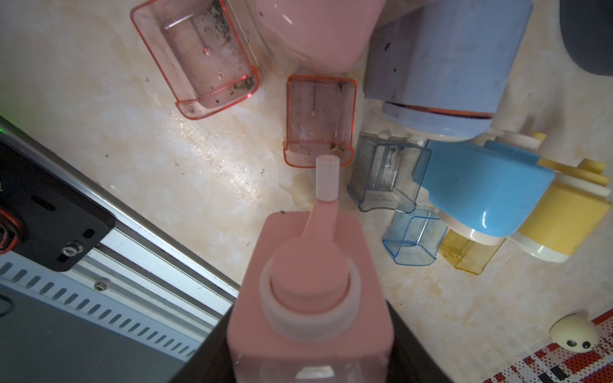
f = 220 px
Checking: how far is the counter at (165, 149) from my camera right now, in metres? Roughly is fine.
Approximately 0.18m
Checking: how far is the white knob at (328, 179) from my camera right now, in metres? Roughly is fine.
Approximately 0.12m
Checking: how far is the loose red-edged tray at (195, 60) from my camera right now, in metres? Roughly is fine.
Approximately 0.16m
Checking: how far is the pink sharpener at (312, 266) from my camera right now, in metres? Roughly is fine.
Approximately 0.08m
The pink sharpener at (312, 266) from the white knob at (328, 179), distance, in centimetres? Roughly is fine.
Approximately 6cm
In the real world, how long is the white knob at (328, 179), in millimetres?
Approximately 25mm
